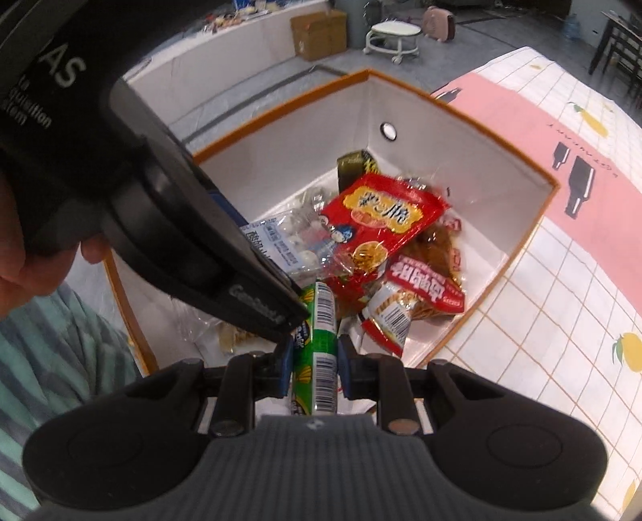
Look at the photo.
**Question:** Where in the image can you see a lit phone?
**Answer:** no lit phone in this image

**Question:** Estimate the distance from the camera to pixel <269, 145>. (Unit: cm) Spell it out.
**Answer:** twenty-five centimetres

**Question:** Find a cardboard carton and give the pixel.
**Answer:** <318, 34>

**Question:** Along the viewing direction, how far away is pixel <449, 175> in cm? Spell it out.
**Answer:** twenty-seven centimetres

**Question:** Can the camera see the white stool right now? Reply YES or NO.
**Answer:** YES

**Question:** Where in the image can you see a green snack stick?
**Answer:** <317, 352>

